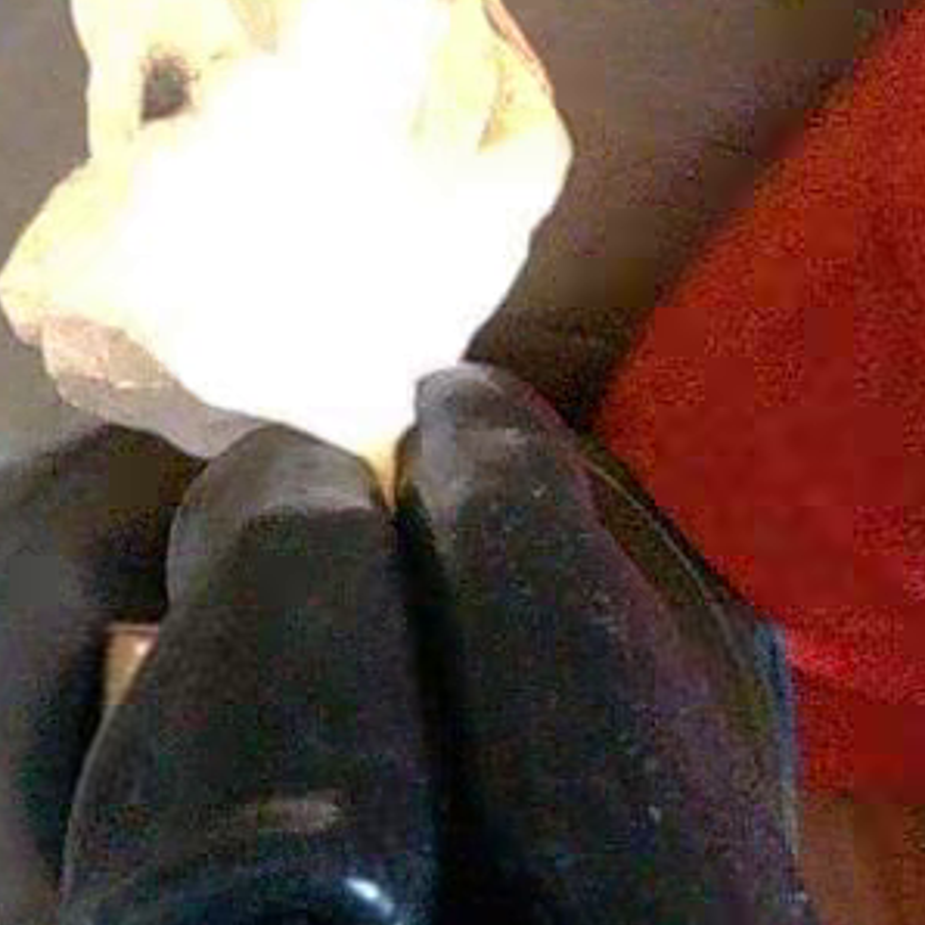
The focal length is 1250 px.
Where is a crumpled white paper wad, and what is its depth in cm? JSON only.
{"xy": [287, 172], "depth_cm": 9.2}
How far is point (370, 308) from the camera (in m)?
0.095
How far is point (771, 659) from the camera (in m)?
0.435
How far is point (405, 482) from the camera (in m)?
0.086
